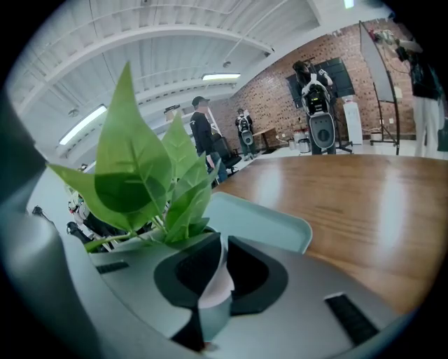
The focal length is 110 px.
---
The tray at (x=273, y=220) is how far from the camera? From the lens, the tray at (x=273, y=220) is about 20.1 centimeters away.
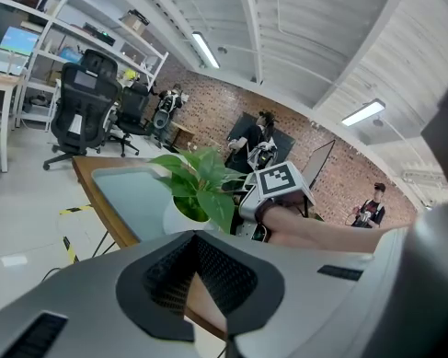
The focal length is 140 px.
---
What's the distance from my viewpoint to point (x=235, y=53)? The distance from the camera to point (x=235, y=53) is 250.7 centimeters.
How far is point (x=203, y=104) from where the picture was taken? Measured from the camera, point (x=203, y=104) is 360.2 centimeters away.
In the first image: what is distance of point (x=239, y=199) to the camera The distance between the lens and point (x=239, y=199) is 30.4 centimeters.
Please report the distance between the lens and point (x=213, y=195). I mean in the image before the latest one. The camera is separated from point (x=213, y=195) by 41.5 centimeters.
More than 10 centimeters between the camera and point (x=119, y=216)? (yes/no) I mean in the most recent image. yes
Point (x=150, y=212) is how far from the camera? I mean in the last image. The z-distance from the camera to point (x=150, y=212) is 32.0 centimeters.
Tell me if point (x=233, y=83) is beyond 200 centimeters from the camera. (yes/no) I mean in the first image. yes
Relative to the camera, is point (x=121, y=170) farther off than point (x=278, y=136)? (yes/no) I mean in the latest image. no
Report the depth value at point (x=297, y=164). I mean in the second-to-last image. From the lens, point (x=297, y=164) is about 36.3 centimeters away.
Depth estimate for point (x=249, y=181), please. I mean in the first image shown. The range from the camera to point (x=249, y=181) is 41.2 centimeters.
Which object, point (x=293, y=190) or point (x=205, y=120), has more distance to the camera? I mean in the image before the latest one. In terms of distance to the camera, between point (x=293, y=190) and point (x=205, y=120) the larger belongs to point (x=205, y=120).
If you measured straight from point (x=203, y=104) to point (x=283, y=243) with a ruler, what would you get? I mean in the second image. The Euclidean distance from point (x=203, y=104) to point (x=283, y=243) measures 412.4 centimeters.
